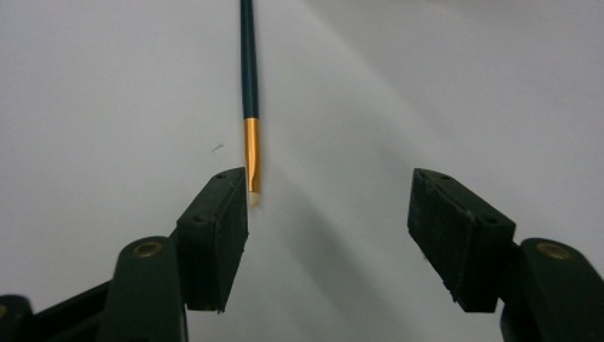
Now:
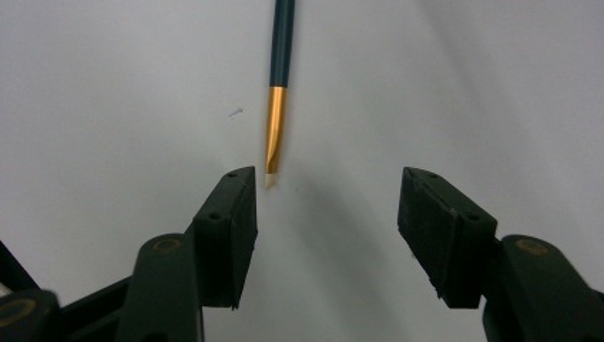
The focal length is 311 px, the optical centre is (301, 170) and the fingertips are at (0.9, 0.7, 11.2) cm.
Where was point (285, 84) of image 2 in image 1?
[256, 115]
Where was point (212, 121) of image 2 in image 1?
[196, 158]
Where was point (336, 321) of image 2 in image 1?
out of view
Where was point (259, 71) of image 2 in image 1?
[235, 111]
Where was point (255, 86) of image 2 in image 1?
[233, 124]
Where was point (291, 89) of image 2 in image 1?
[263, 120]
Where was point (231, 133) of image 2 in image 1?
[214, 165]
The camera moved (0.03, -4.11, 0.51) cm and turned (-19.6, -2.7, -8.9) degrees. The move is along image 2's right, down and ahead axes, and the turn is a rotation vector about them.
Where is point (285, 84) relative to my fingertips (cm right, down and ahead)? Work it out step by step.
In image 1: (256, 115)
Lens distortion: small
With the camera's turn undone = (256, 115) rotated by (19.6, 2.7, 8.9) degrees = (285, -12)
Parallax in y = -12 - 84 = -96 px
Pixels from centre = -12 - 170 = -182 px
Depth = (focal length * move down - pixels from centre * move ahead) / parallax = (311 * (-4.11) - (-182) * 0.51) / (-96) = (-1278.21 - (-92.82)) / (-96) = -1185.39 / (-96) = 12.3 cm
Right of the camera = (x - centre x) * depth / focal length = (285 - 301) * 12.3 / 311 = -0.6 cm
Down from the camera = (y - centre y) * depth / focal length = (84 - 170) * 12.3 / 311 = -3.4 cm
From the fingertips = (right, down, depth) - fingertips = (-0.6, -3.4, 12.3) - (0.9, 0.7, 11.2) = (-1.5, -4.1, 1.1) cm
Would closing now pinch that exact spot? no
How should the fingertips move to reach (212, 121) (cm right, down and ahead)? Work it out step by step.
In image 1: (196, 158)
Lens distortion: small
With the camera's turn undone = (196, 158) rotated by (19.6, 2.7, 8.9) degrees = (216, 30)
Parallax in y = 30 - 121 = -91 px
Pixels from centre = 30 - 170 = -140 px
Depth = (focal length * move down - pixels from centre * move ahead) / parallax = (311 * (-4.11) - (-140) * 0.51) / (-91) = (-1278.21 - (-71.4)) / (-91) = -1206.81 / (-91) = 13.3 cm
Right of the camera = (x - centre x) * depth / focal length = (212 - 301) * 13.3 / 311 = -3.8 cm
Down from the camera = (y - centre y) * depth / focal length = (121 - 170) * 13.3 / 311 = -2.1 cm
From the fingertips = (right, down, depth) - fingertips = (-3.8, -2.1, 13.3) - (0.9, 0.7, 11.2) = (-4.7, -2.8, 2.1) cm
Would closing now pinch that exact spot? no
